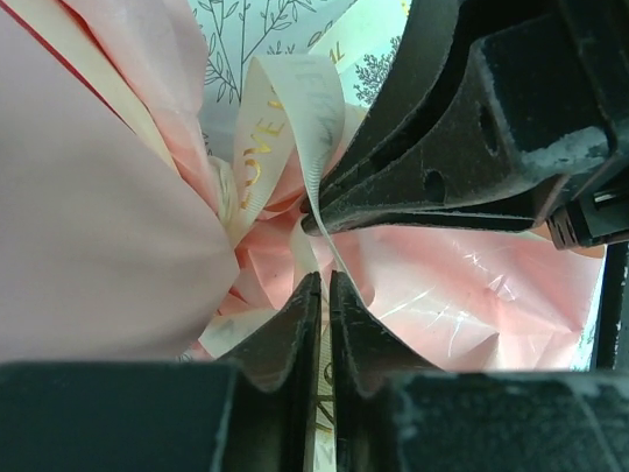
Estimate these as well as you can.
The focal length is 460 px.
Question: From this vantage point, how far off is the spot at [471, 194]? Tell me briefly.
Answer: I'd estimate 8.6 cm.

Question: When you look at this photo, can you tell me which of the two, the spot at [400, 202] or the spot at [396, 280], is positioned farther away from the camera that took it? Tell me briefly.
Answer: The spot at [396, 280], by depth.

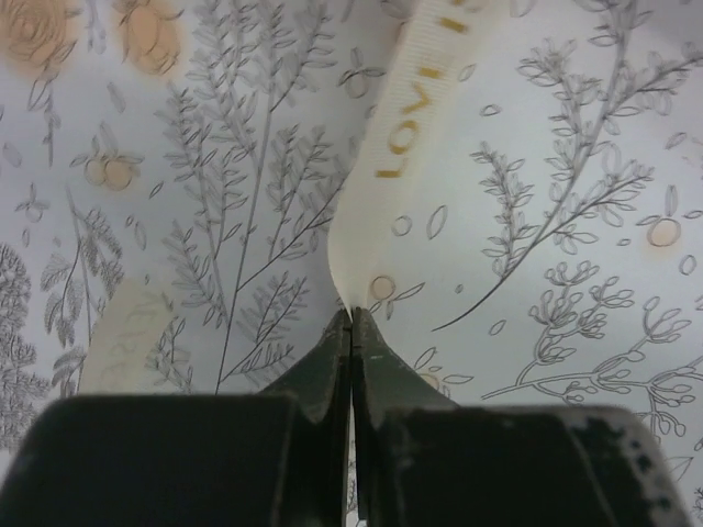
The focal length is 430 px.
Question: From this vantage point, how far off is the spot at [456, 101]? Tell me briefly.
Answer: I'd estimate 12.6 cm.

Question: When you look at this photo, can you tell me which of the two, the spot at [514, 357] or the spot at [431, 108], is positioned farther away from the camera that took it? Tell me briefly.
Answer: The spot at [514, 357], by depth.

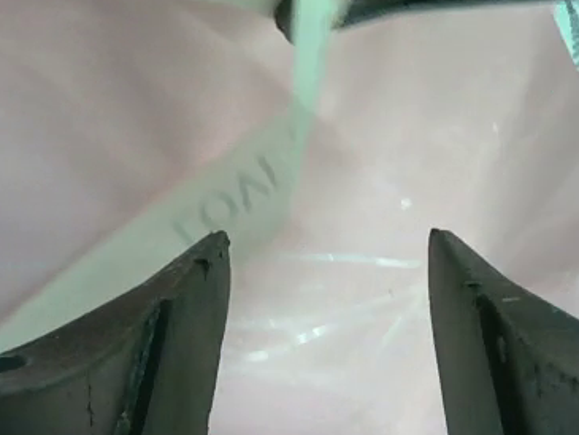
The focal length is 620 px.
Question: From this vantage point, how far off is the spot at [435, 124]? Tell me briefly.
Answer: I'd estimate 18.7 cm.

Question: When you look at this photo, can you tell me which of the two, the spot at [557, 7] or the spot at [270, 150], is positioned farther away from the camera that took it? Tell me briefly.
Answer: The spot at [557, 7], by depth.

